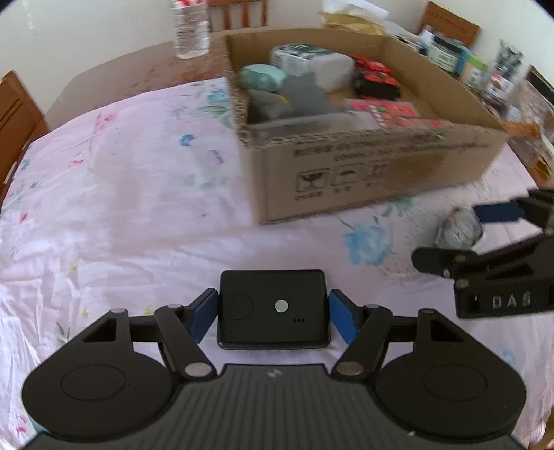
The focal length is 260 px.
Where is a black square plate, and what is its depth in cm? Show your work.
Position in the image: (266, 310)
Endpoints: (273, 270), (273, 349)
Span in the image = 349 - 270 = 79 px
Actual span: about 4.6 cm
Distance from the camera = focal length * actual span / span in the image = 260 * 4.6 / 79 = 15.1 cm
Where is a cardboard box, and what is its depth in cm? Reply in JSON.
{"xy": [316, 172], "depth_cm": 14.9}
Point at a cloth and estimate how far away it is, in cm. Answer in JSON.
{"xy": [125, 208], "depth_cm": 19.3}
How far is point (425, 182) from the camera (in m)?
0.189
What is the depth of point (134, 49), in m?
0.841
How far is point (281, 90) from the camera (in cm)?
19.0
